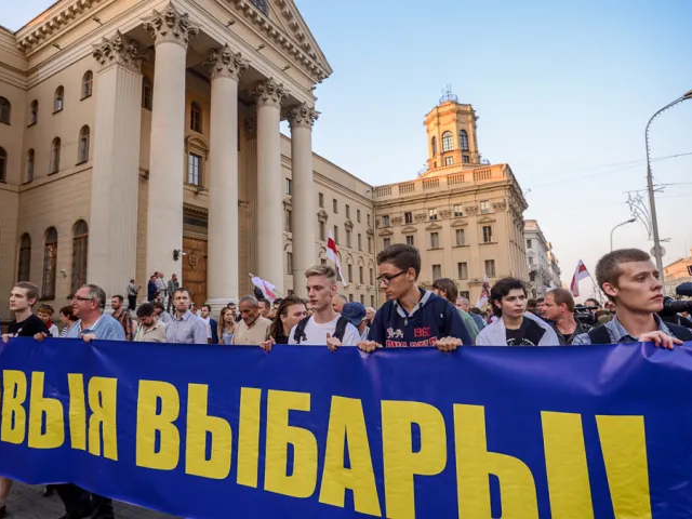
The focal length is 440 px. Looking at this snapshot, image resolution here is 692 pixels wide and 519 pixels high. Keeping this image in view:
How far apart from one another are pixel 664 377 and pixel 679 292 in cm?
185

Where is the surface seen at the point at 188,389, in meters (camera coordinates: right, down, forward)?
(-1.24, 1.03, 3.37)

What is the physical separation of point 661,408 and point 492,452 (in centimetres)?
86

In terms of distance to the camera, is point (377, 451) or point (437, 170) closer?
point (377, 451)

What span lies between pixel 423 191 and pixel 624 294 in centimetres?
4859

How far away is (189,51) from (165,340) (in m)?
19.3

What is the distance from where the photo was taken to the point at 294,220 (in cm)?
2573

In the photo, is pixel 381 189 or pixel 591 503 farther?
pixel 381 189

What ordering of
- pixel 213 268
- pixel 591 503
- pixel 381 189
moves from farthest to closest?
pixel 381 189, pixel 213 268, pixel 591 503

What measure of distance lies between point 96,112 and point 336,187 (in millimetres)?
27390

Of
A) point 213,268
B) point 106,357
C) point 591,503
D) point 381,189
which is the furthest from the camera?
point 381,189

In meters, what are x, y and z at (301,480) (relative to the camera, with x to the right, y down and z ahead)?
(-0.30, 1.47, 2.92)

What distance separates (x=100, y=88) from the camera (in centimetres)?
1863

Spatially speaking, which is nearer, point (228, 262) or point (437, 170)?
point (228, 262)

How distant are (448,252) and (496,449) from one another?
47.3 metres

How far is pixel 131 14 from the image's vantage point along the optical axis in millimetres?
18399

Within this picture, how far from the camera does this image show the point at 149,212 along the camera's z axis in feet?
56.1

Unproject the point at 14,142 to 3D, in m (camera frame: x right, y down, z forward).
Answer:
(-17.23, -6.10, 21.38)

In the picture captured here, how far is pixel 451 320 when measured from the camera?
3.23 meters

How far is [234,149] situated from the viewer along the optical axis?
20.3 meters

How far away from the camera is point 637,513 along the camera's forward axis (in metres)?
2.34

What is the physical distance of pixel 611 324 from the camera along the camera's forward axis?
299 centimetres

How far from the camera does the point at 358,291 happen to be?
4493 centimetres
